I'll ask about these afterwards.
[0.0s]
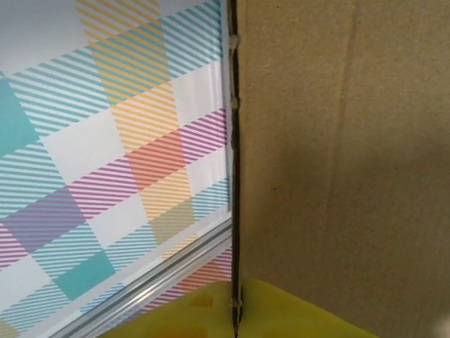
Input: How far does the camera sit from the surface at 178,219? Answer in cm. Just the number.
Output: 72.2
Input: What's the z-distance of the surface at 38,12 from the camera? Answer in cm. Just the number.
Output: 35.1
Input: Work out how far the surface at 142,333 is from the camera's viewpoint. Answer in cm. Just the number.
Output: 6.8
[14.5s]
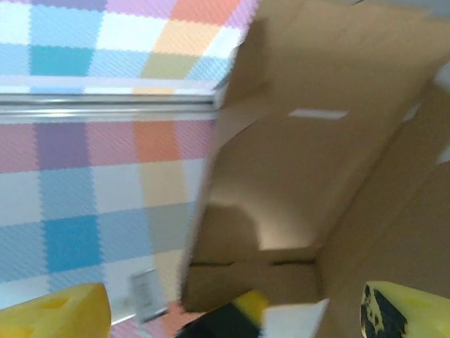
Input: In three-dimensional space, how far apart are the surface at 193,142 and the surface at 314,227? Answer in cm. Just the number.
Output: 49.5
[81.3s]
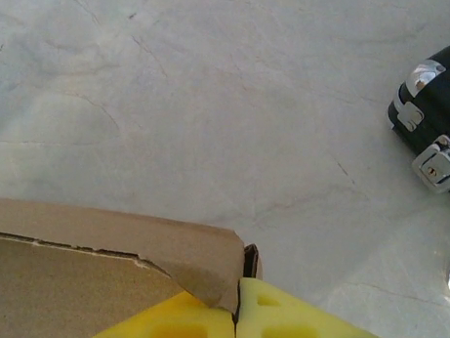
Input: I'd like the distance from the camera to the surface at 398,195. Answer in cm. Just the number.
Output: 24.8
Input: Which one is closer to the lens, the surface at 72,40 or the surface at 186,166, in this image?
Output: surface at 186,166
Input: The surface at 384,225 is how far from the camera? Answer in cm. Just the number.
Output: 24.2
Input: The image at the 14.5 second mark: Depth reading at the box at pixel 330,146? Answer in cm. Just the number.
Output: 27.9
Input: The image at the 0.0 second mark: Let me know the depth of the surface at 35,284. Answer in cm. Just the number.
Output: 59.3
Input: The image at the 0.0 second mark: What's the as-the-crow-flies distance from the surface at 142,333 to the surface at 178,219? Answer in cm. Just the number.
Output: 66.1
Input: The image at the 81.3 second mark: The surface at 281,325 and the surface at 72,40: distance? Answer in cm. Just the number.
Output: 30.9
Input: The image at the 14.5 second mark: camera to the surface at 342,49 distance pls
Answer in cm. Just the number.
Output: 21.3
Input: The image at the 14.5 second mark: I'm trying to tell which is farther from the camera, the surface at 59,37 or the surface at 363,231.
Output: surface at 59,37
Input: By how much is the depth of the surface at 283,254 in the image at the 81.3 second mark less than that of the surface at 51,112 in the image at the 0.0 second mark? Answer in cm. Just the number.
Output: 18.5
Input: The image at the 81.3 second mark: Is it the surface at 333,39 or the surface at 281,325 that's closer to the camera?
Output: surface at 281,325
